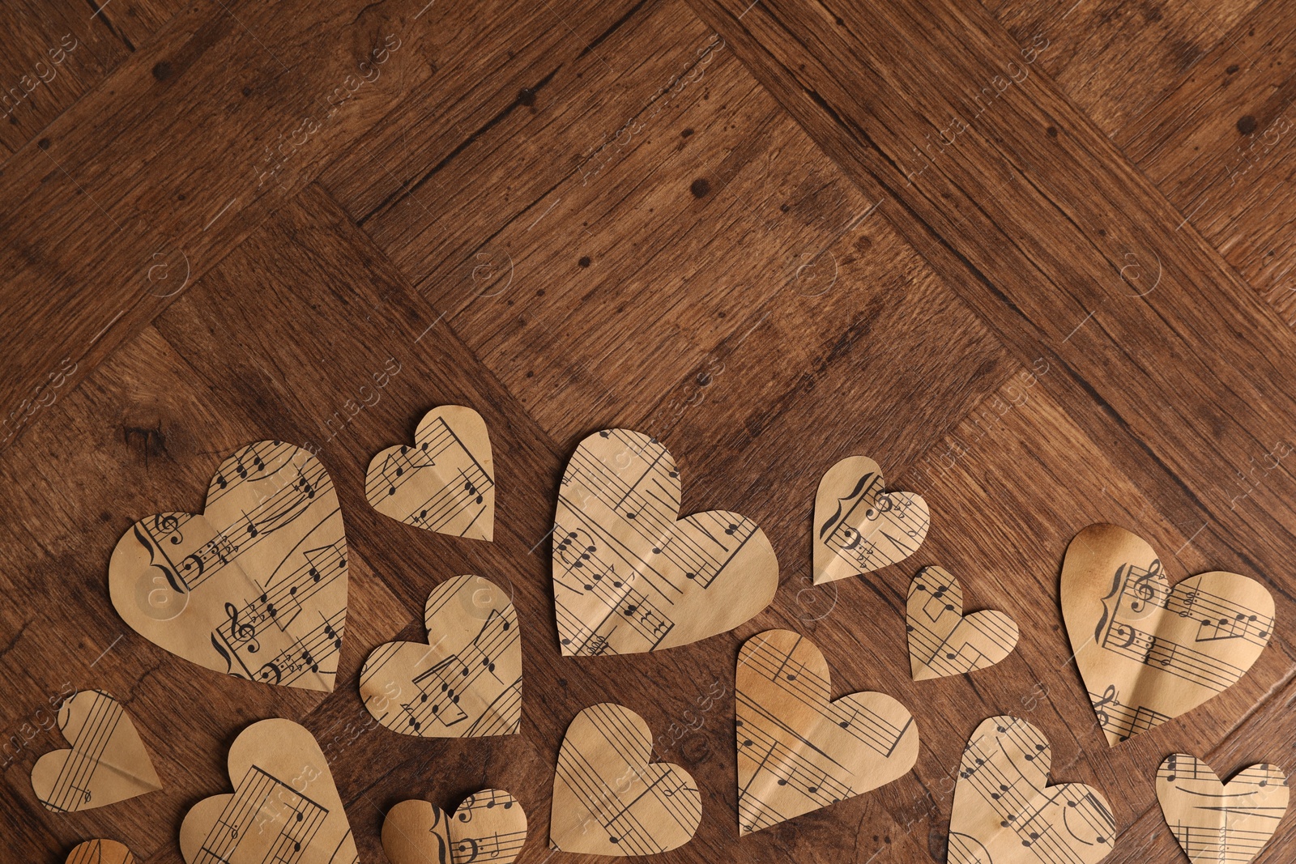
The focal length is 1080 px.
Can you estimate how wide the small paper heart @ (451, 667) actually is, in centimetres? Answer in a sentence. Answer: The small paper heart @ (451, 667) is approximately 5.1 cm in width.
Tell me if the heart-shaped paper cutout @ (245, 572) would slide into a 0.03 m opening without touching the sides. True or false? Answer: false
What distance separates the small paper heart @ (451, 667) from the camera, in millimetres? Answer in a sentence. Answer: Seen from the camera, the small paper heart @ (451, 667) lies at a depth of 314 mm.
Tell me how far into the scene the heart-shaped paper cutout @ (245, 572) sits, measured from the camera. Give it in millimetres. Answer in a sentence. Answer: The range from the camera to the heart-shaped paper cutout @ (245, 572) is 310 mm.
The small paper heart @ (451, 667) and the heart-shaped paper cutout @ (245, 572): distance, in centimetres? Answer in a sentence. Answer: Between the small paper heart @ (451, 667) and the heart-shaped paper cutout @ (245, 572), the distance is 6.5 cm.
